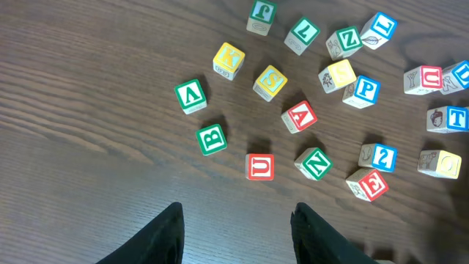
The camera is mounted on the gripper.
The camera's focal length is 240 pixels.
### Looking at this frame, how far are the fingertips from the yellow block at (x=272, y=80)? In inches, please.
8.9 inches.

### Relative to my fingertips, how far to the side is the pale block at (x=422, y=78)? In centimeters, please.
24.5 centimeters right.

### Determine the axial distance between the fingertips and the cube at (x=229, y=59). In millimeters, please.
230 millimeters.

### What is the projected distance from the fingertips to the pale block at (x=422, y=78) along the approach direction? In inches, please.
9.4 inches.

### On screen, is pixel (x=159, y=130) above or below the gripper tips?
Above.

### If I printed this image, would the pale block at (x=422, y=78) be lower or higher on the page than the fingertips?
Higher.

